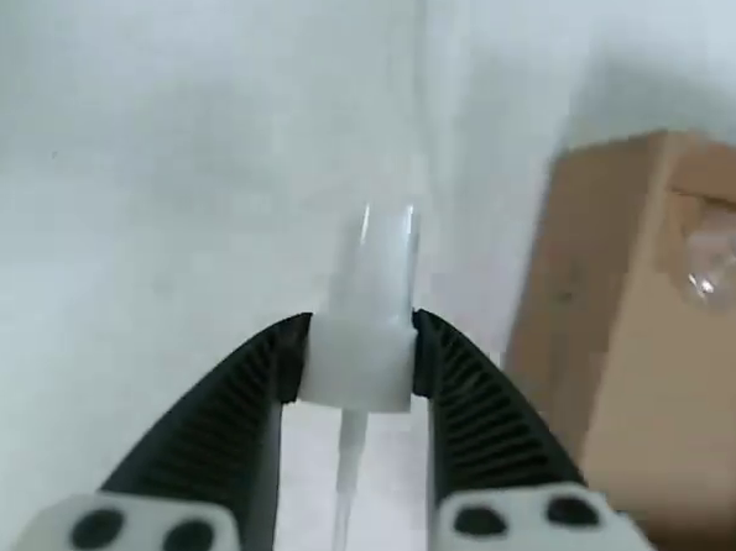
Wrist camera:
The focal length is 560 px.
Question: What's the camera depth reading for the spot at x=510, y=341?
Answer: ~19.1 cm

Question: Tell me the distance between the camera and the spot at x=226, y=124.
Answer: ~16.8 cm

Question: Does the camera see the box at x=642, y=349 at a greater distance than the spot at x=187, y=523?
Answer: yes

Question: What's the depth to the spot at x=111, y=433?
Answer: ~17.0 cm

